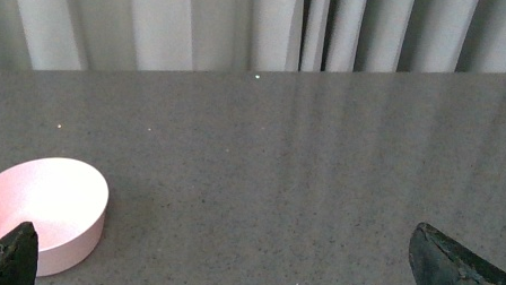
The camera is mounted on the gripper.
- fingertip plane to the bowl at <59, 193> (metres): 0.278
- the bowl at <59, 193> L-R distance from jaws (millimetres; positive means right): -135
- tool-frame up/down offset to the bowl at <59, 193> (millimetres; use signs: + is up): -203
